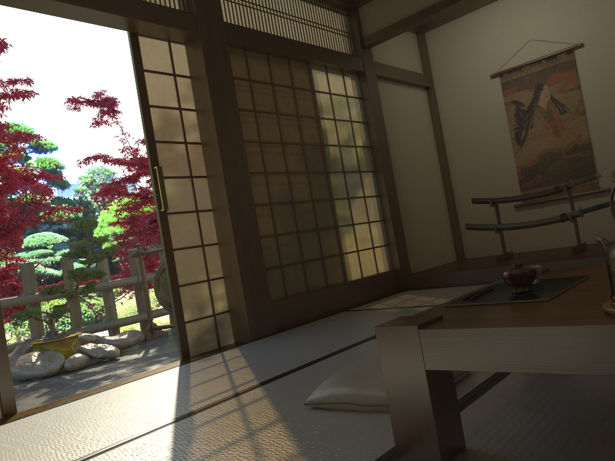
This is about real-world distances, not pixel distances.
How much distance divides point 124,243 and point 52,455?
5.62m

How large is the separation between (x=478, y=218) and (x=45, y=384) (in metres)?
4.70

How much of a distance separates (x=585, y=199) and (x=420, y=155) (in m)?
1.75

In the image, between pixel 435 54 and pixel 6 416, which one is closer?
pixel 6 416

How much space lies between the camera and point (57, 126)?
931 cm

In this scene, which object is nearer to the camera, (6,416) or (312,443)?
(312,443)

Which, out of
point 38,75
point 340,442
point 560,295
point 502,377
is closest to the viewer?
point 560,295

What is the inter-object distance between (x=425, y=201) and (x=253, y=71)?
2630 mm

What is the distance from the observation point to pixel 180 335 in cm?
355

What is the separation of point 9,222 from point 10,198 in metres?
3.55

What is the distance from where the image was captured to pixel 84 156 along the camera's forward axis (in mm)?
9512

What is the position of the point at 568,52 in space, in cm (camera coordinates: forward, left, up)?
(538, -264, 180)

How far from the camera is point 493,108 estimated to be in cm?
596

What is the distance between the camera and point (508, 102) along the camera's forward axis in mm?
5820

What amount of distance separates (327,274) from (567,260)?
1.94 metres

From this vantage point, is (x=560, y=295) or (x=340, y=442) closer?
(x=560, y=295)

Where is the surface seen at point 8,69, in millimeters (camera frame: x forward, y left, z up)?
(8942, 5026, 2707)

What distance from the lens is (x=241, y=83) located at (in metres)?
4.17

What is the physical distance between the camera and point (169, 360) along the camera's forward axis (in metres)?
4.19

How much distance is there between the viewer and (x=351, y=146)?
512 cm

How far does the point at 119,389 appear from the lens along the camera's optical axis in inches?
112

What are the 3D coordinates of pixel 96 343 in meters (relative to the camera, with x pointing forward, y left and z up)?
(5.04, 1.99, -1.07)

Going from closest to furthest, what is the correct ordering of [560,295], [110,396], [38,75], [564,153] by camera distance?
[560,295] < [110,396] < [564,153] < [38,75]
